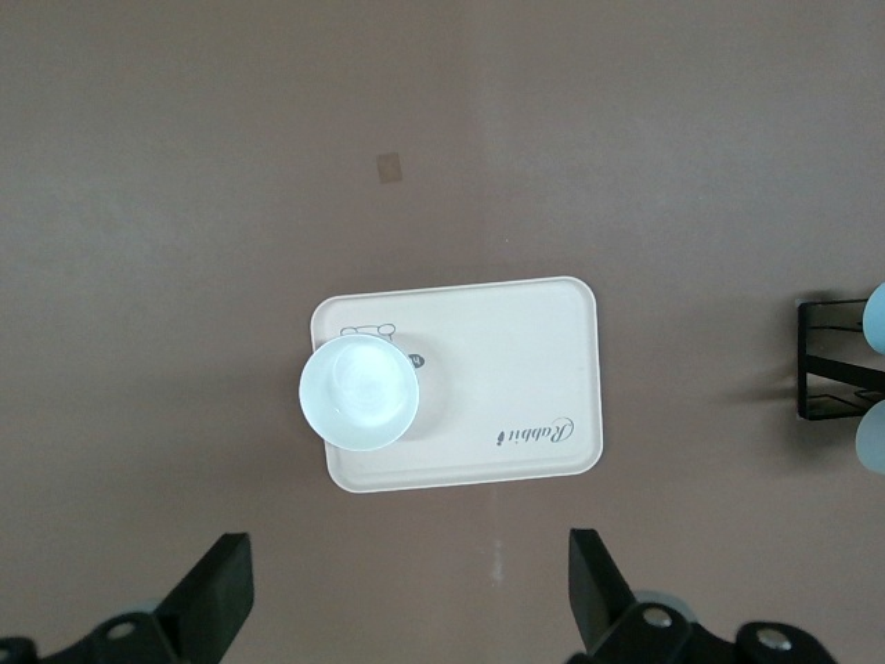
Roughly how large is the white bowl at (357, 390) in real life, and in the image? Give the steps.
True size ≈ 11.9 cm
Opposite edges: (299, 392), (418, 392)
Size in pixels = 418 − 299 = 119 px
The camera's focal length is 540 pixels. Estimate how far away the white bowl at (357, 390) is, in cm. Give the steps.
Depth = focal length × true size / size in pixels = 540 × 11.9 / 119 = 54.0 cm
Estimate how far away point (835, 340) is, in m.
0.582
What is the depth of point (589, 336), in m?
0.581
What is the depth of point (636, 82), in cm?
54.8
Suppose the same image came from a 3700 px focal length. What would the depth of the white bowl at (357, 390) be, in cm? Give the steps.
Depth = focal length × true size / size in pixels = 3700 × 11.9 / 119 = 370.0 cm
